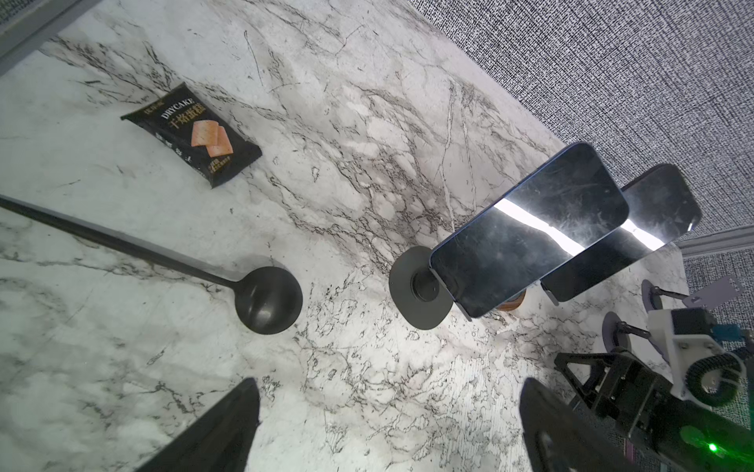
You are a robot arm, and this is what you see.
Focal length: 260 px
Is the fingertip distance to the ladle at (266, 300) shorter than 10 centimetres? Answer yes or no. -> No.
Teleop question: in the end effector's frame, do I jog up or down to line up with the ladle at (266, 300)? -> Down.
